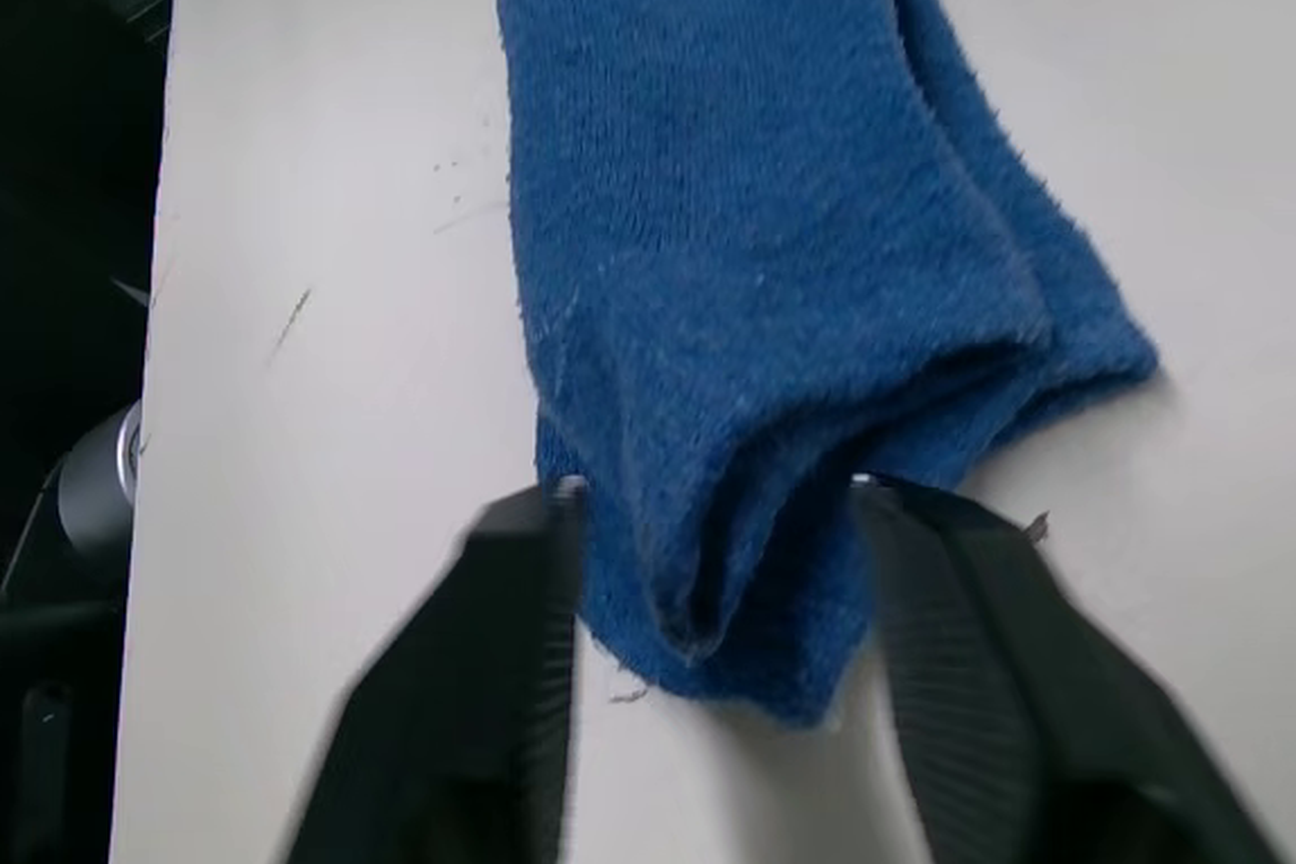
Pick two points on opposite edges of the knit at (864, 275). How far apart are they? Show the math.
Real size ≈ 8.3 cm
Edge pixels: (523, 314), (1093, 250)
Apparent size = sqrt((1093 - 523)^2 + (314 - 250)^2) = 574 px
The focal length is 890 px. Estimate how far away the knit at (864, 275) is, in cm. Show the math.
Distance = focal length * real size / apparent size = 890 * 8.3 / 574 = 12.9 cm
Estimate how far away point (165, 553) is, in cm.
17.5
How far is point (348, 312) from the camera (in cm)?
18.2
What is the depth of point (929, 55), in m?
0.15
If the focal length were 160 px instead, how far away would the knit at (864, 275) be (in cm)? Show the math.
Distance = focal length * real size / apparent size = 160 * 8.3 / 574 = 2.3 cm
